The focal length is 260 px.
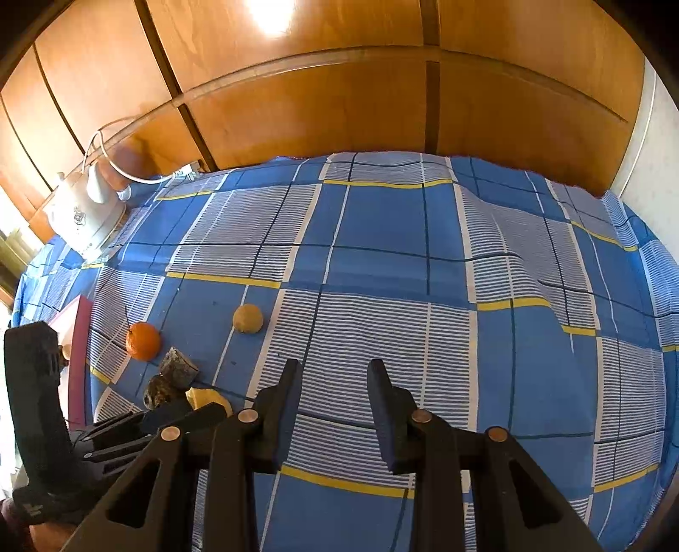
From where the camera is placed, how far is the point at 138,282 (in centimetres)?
28.3

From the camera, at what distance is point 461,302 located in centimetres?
20.7

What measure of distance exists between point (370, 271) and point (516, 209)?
0.210 m

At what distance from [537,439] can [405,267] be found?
191 mm

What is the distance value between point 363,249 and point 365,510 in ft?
0.736

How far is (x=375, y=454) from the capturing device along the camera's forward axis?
0.157m

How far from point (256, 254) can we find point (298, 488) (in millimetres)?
226

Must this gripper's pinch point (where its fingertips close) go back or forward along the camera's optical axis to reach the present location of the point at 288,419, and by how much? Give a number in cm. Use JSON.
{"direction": "back", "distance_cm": 4.6}

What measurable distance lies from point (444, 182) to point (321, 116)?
0.201 metres

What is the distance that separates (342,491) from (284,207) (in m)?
0.298

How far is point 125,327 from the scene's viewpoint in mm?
250

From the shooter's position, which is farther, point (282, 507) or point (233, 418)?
point (282, 507)

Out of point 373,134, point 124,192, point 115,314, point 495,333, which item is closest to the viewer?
point 495,333

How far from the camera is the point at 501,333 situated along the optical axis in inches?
7.11

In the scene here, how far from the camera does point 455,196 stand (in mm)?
252

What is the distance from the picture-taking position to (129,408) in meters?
0.193

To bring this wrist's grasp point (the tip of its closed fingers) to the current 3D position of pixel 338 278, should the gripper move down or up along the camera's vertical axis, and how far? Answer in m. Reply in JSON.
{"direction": "up", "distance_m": 0.053}

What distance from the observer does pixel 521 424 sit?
143mm

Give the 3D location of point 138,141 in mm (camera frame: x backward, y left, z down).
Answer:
(-346, 398, -315)

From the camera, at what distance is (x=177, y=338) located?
23.3 cm

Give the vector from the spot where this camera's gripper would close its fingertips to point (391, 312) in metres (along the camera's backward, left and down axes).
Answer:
(-0.084, -0.047, -0.023)

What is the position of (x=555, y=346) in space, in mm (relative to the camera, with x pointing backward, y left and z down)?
(-153, -182, 41)

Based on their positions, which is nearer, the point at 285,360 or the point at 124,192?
the point at 285,360

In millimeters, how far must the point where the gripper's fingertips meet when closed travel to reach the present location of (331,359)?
73

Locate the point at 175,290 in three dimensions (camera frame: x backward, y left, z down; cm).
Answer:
(-26.5, 18.5, -0.6)

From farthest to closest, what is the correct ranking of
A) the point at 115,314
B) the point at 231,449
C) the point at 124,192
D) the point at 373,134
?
the point at 124,192 → the point at 373,134 → the point at 115,314 → the point at 231,449
